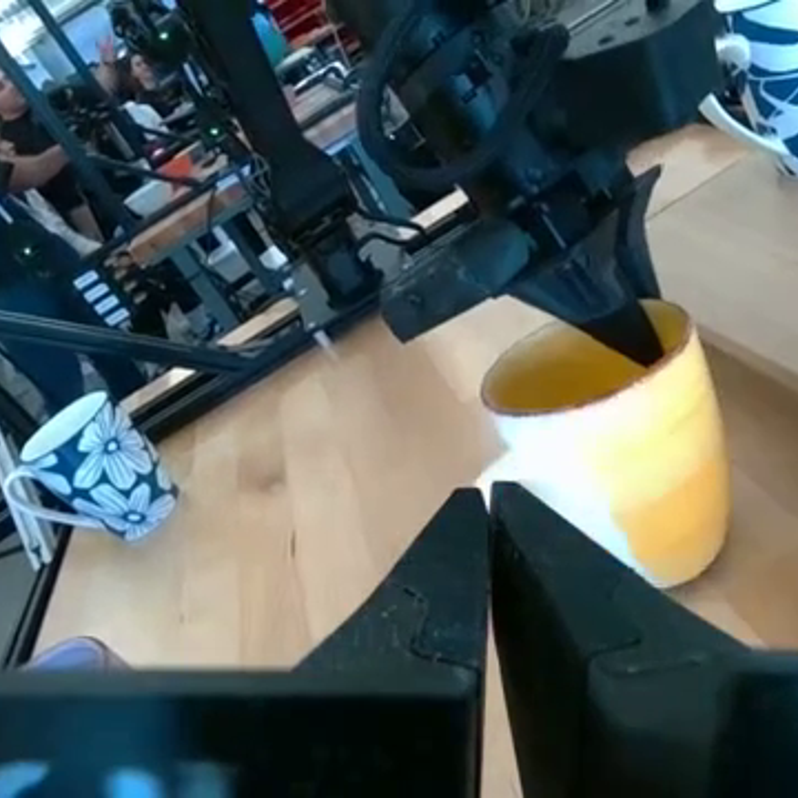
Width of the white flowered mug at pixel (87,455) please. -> 0.117 meters
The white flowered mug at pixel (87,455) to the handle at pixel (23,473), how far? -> 0.055 meters
